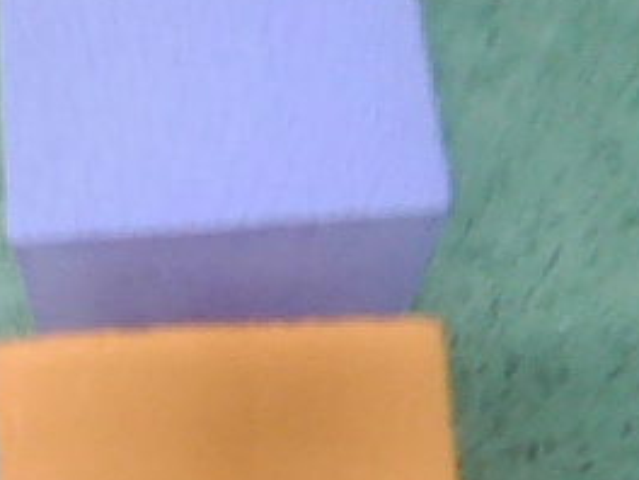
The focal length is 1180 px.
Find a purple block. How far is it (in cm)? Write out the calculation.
Location: (228, 156)
Endpoints: (3, 97), (429, 74)
Size in the image = sqrt((429 - 3)**2 + (97 - 74)**2) = 427 px
Actual size ~ 6.0 cm
Distance from the camera = focal length * actual size / size in the image = 1180 * 6.0 / 427 = 16.6 cm
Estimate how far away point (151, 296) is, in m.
0.179
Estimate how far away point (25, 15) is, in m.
0.173
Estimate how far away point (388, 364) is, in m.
0.154
